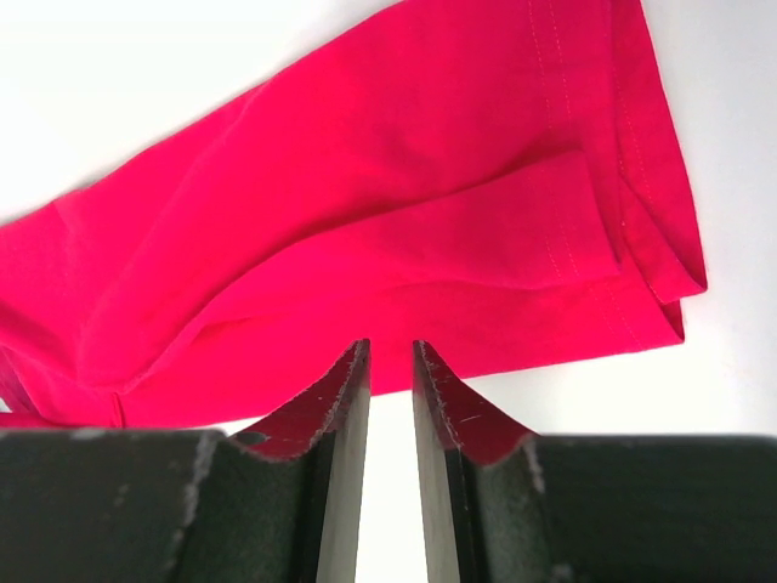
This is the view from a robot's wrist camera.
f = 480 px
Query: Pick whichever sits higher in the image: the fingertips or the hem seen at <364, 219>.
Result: the hem seen at <364, 219>
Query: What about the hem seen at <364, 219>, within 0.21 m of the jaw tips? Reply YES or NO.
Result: YES
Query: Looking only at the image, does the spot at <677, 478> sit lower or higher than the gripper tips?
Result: lower
